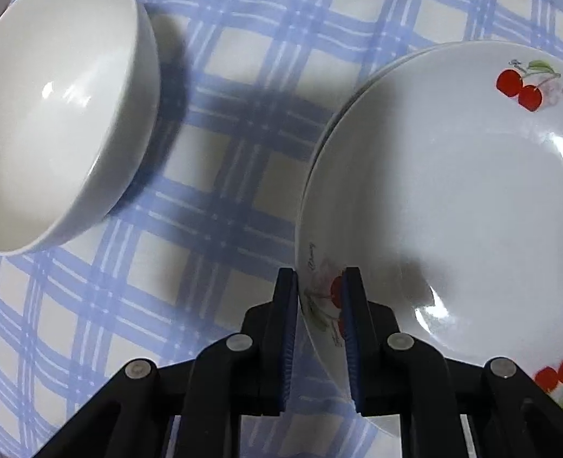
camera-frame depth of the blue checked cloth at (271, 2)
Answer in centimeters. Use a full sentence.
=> The blue checked cloth at (271, 2) lies at roughly 15.3 centimetres from the camera.
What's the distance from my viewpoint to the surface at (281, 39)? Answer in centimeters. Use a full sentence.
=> The camera depth at the surface at (281, 39) is 15.3 centimetres.
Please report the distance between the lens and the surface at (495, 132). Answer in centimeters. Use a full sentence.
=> The surface at (495, 132) appears at a camera distance of 13.1 centimetres.
